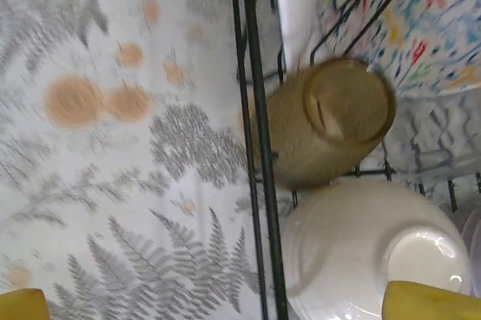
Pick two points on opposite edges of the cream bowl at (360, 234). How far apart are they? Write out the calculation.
True size ≈ 10.5 cm
Opposite edges: (298, 316), (437, 207)
Size in the image = √((437 - 298)² + (316 - 207)²) = 177 px
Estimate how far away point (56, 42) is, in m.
0.26
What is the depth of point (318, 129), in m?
0.16
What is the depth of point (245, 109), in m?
0.27
